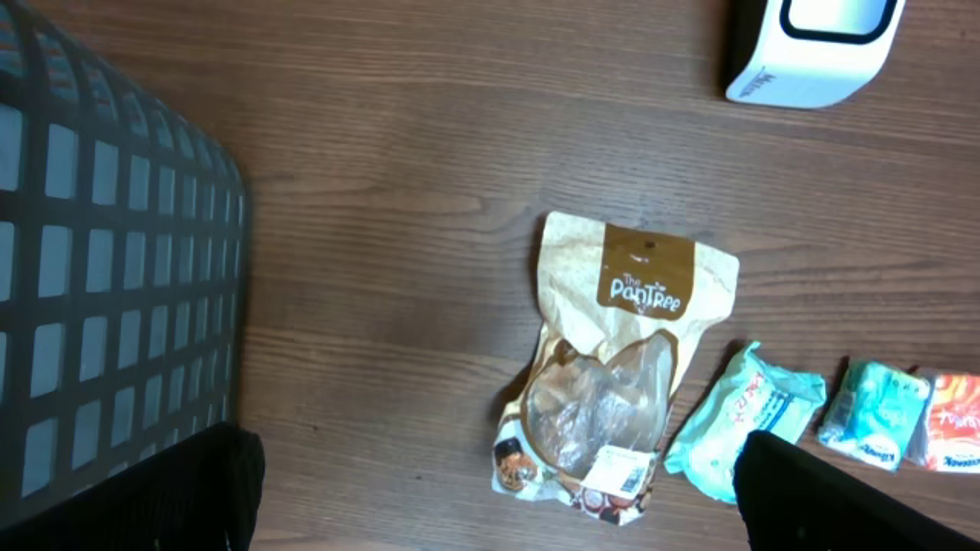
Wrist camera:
Q1. If you read the image row by row starting at the bottom edge, which of the barcode or the packet located at [634, 285] comes up first?
A1. The barcode

Q2. Where would you grab the grey basket located at [124, 199], its right or left side, to pull it out toward the nearest side edge of the image?
A2. Left

